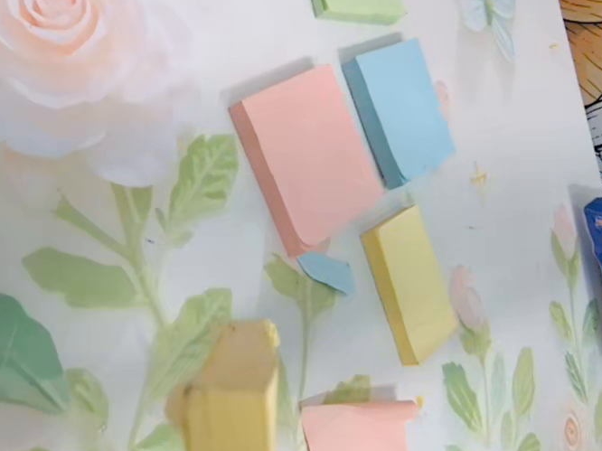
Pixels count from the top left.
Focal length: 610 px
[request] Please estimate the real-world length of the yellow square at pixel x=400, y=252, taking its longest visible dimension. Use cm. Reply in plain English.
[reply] That's around 8.0 cm.
